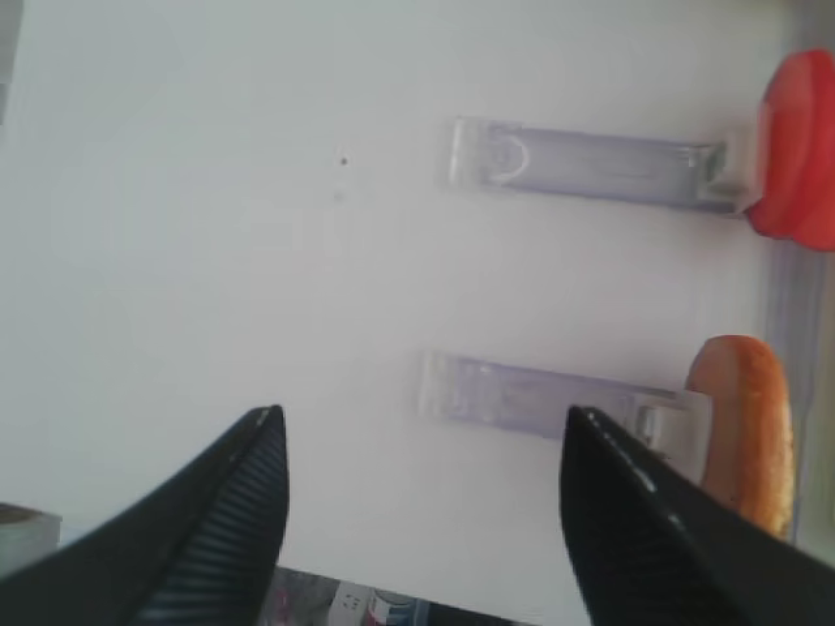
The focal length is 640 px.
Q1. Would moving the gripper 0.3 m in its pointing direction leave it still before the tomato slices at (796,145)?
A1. Nope

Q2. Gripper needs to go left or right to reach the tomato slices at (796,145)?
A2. Right

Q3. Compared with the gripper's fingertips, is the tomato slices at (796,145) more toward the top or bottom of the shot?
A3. Top

